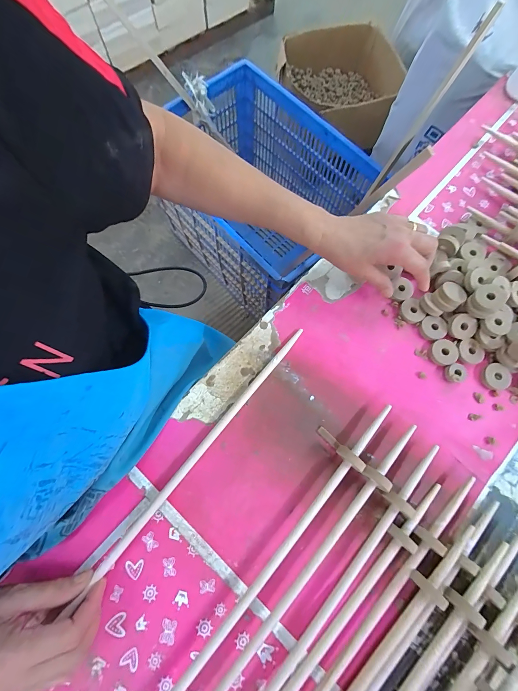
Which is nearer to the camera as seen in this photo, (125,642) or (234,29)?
(125,642)

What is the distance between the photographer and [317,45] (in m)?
1.10

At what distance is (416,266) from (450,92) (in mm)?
551

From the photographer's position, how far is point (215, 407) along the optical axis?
1.215ft

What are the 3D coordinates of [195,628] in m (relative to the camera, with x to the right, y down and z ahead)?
(-0.068, 0.303, 0.309)

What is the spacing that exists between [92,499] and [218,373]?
7.49 inches

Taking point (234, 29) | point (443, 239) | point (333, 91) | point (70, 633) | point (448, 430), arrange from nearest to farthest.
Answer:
point (70, 633), point (448, 430), point (443, 239), point (333, 91), point (234, 29)

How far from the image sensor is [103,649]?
0.30m

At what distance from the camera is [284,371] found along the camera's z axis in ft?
1.26

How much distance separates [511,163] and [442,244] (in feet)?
0.67

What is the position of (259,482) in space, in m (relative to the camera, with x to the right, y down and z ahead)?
(0.000, 0.165, 0.348)

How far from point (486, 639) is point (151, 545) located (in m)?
0.35

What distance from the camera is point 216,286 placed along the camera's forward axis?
1124mm

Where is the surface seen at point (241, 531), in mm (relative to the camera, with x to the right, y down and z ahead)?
(-21, 215, 334)

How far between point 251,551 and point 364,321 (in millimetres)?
320

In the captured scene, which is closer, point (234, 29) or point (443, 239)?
point (443, 239)

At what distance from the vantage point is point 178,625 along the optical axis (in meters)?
0.31

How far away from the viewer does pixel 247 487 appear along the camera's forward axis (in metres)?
0.35

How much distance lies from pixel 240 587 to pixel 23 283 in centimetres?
36.0

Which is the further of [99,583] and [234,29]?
[234,29]

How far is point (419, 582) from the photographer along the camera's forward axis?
30.1 cm

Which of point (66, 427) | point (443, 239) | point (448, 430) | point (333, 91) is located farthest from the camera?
point (333, 91)

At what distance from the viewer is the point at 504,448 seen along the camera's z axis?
36.5 cm
